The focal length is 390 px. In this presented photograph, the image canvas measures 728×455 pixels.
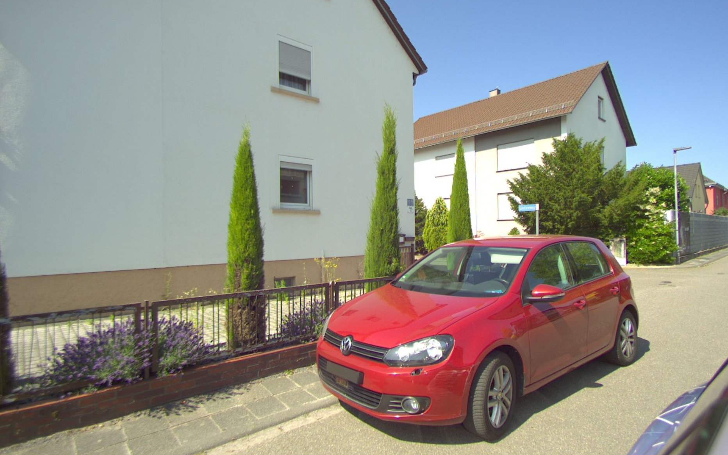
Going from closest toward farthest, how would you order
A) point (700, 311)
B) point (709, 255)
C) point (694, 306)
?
point (700, 311), point (694, 306), point (709, 255)

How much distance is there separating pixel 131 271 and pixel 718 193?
60.1 m

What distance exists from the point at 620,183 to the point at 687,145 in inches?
145

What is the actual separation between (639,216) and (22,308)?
20022 mm

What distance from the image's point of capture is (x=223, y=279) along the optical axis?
7993 millimetres

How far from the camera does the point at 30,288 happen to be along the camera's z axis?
5978mm

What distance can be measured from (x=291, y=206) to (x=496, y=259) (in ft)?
19.9

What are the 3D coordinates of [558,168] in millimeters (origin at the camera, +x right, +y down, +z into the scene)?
(8833, -2576, 17775)

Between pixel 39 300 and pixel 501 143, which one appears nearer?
pixel 39 300

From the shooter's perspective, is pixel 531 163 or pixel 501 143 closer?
pixel 531 163

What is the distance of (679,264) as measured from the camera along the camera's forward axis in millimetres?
16209

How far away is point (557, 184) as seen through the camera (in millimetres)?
17960

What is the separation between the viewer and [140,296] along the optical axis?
697cm

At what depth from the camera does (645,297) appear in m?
8.84

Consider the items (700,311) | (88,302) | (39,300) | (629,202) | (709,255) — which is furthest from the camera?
(709,255)

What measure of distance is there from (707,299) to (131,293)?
11598 millimetres

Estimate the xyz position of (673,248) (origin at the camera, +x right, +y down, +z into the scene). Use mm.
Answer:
(12988, 869, 16512)

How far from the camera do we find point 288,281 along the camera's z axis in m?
9.14

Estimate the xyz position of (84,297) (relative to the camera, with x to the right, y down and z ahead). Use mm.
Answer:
(-4689, 1127, 6437)

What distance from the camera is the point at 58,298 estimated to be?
6.20m

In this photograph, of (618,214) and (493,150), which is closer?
(618,214)

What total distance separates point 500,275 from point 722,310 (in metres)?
5.67

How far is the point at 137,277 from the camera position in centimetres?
694
